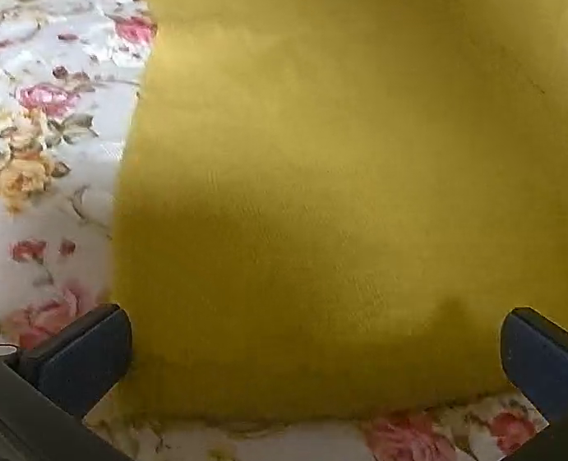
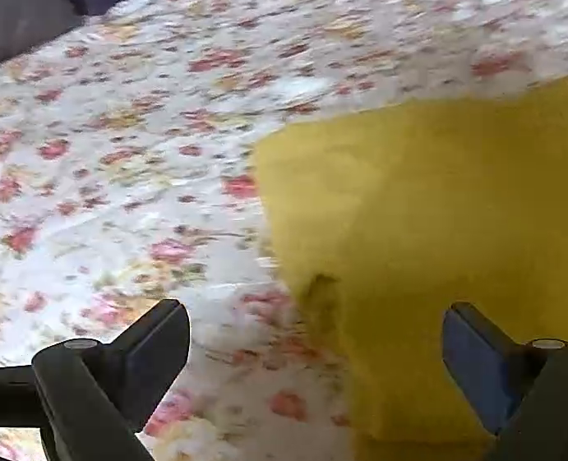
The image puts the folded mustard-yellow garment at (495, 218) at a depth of 28 centimeters.
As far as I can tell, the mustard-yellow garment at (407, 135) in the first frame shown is 25 centimeters from the camera.
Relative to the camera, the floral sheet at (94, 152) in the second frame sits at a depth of 42 centimeters.
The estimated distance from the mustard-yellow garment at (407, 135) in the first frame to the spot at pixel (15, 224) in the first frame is 16 centimeters.
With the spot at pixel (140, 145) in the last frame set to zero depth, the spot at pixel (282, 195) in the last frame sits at -10 centimeters.
